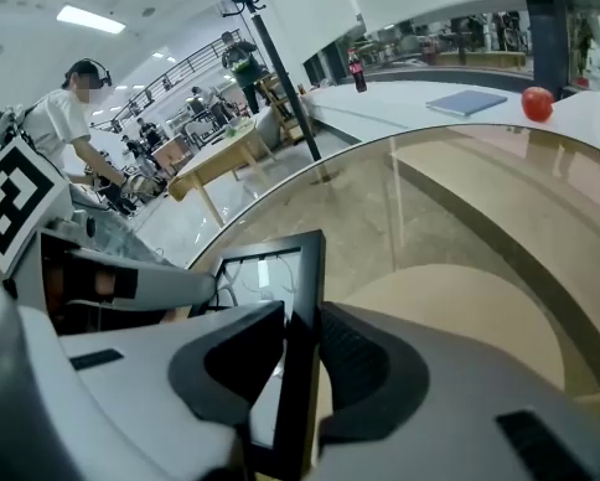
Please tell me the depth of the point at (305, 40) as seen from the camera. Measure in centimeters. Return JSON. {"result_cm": 117.8}
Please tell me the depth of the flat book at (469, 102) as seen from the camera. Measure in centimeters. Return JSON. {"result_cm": 31.2}
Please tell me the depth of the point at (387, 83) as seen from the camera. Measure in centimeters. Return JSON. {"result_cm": 76.4}
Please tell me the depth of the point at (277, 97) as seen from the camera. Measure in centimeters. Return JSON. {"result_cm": 178.9}
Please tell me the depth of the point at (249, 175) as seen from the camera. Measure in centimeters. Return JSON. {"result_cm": 170.7}
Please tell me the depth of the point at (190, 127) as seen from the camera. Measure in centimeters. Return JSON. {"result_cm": 221.4}
